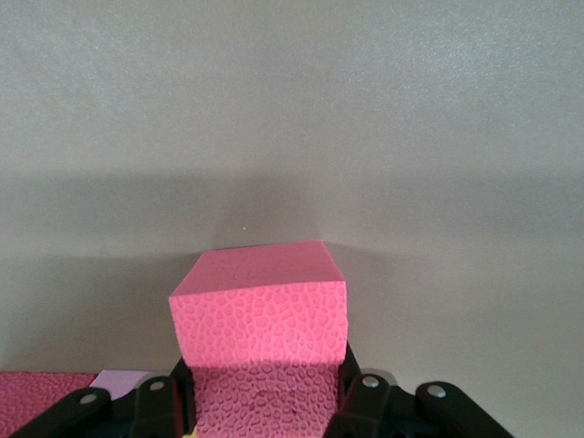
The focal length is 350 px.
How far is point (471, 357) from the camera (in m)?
0.192
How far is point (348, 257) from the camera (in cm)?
18.1
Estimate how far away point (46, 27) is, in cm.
15.8
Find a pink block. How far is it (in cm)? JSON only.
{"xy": [254, 305], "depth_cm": 12.2}
